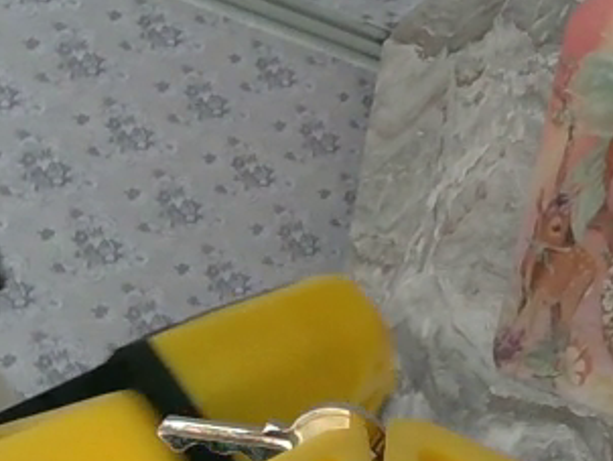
Find the depth of the surface at <358, 368>. In mm, please. Answer: 157
I need to know which of the surface at <392, 258> and the surface at <232, 222> is farther from the camera. Answer: surface at <232, 222>
What's the depth of the surface at <159, 226> in this frame (mm)? Answer: 791
How far is the surface at <325, 269> from where the picture was taken (mm)? Answer: 849
i need the depth for the surface at <498, 378>
In mm, please. Answer: 496
Range to the surface at <45, 252> (mm)? Answer: 749
Could you work out the distance between the surface at <325, 269> and the surface at <358, 368> (mm)? Answer: 692
Please estimate how far the surface at <232, 222> lies from the surface at <45, 252>. In mm, please. Answer: 180
